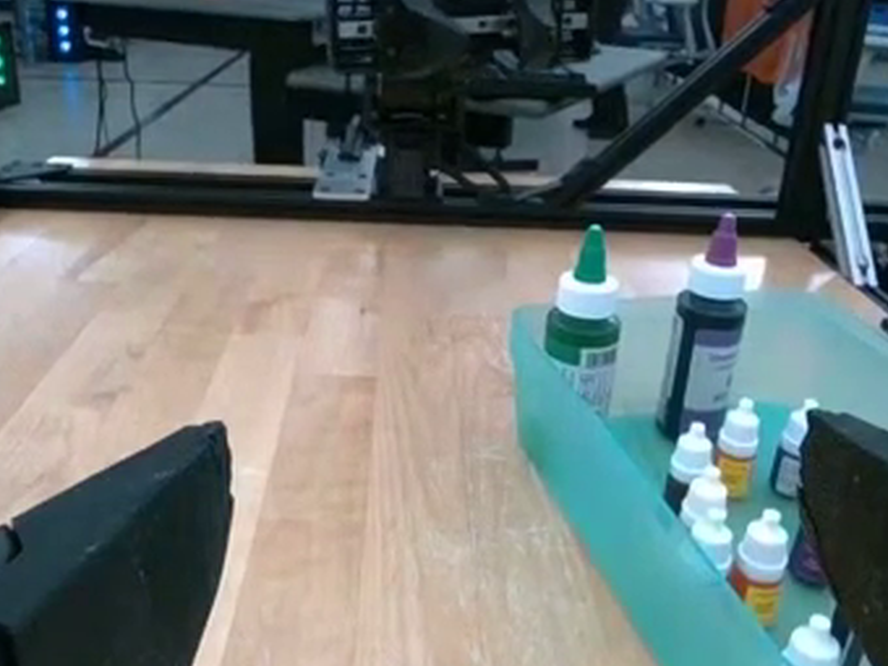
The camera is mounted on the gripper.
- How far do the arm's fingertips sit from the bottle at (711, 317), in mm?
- 324 mm
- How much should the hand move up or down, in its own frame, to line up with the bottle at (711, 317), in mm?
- 96 mm down
